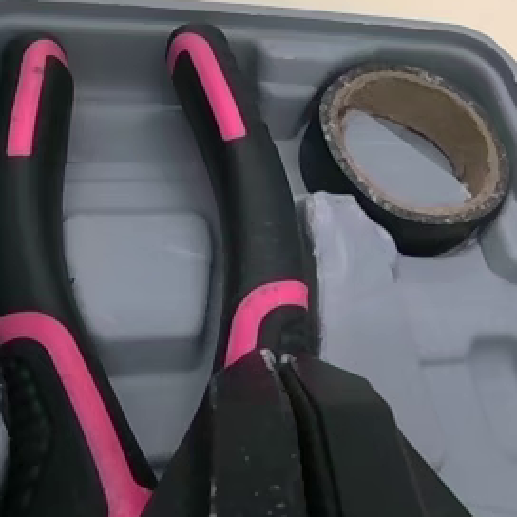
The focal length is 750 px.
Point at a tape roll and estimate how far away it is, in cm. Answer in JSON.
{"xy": [407, 95], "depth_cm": 15.7}
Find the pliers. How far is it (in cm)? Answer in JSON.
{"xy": [78, 483], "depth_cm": 9.7}
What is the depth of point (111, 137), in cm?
14.2
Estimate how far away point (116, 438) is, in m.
0.102
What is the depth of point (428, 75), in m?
0.156
